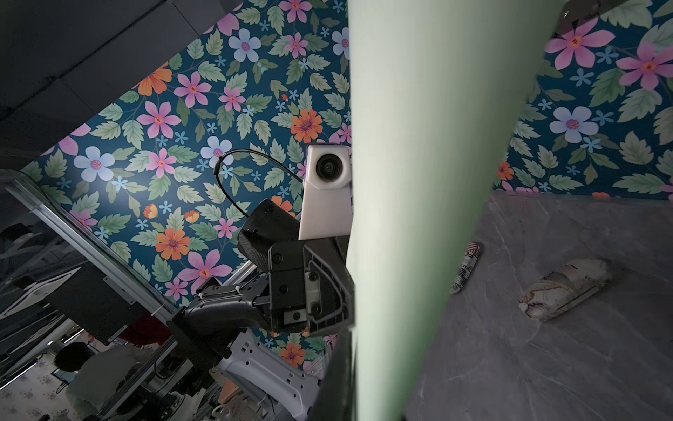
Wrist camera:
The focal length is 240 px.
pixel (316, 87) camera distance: 75cm
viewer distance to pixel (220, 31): 67cm
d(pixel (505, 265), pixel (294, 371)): 54cm
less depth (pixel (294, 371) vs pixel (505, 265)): pixel (294, 371)
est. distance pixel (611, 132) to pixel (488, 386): 53cm
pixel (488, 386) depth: 43cm
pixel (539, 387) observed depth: 38cm
